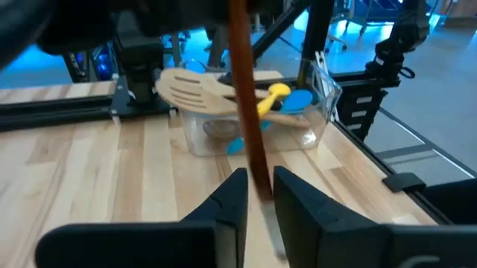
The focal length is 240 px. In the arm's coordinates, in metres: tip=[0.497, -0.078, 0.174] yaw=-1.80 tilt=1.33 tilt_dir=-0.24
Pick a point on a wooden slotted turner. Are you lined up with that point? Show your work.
Wooden slotted turner: pixel (186, 95)
Where the gripper would land, going straight down: below the image
Error right in the image ≈ -0.078 m
Error up in the image ≈ 0.208 m
Image right, in the arm's axes = (cos(yaw), sin(yaw)) = (cos(-1.80), sin(-1.80)) = (-0.227, -0.974)
Image up, in the arm's axes = (-sin(yaw), cos(yaw)) = (0.974, -0.227)
Move = error right × image right + error up × image up = -0.078 × (-0.227, -0.974) + 0.208 × (0.974, -0.227) = (0.220, 0.029) m
Goal = tip + move = (0.497, -0.078) + (0.220, 0.029) = (0.717, -0.049) m
Distance to move = √(0.220² + 0.029²) = 0.222 m
Lined up (within 0.02 m)? 0.222 ≥ 0.02, so no
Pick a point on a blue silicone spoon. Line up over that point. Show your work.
Blue silicone spoon: pixel (299, 100)
Where the gripper would land, going straight down: below the image
Error right in the image ≈ 0.105 m
Error up in the image ≈ 0.343 m
Image right, in the arm's axes = (cos(yaw), sin(yaw)) = (cos(-1.80), sin(-1.80)) = (-0.227, -0.974)
Image up, in the arm's axes = (-sin(yaw), cos(yaw)) = (0.974, -0.227)
Move = error right × image right + error up × image up = 0.105 × (-0.227, -0.974) + 0.343 × (0.974, -0.227) = (0.310, -0.180) m
Goal = tip + move = (0.497, -0.078) + (0.310, -0.180) = (0.807, -0.258) m
Distance to move = √(0.310² + (-0.180)²) = 0.358 m
Lined up before the move (within 0.02 m)? 0.358 ≥ 0.02, so no
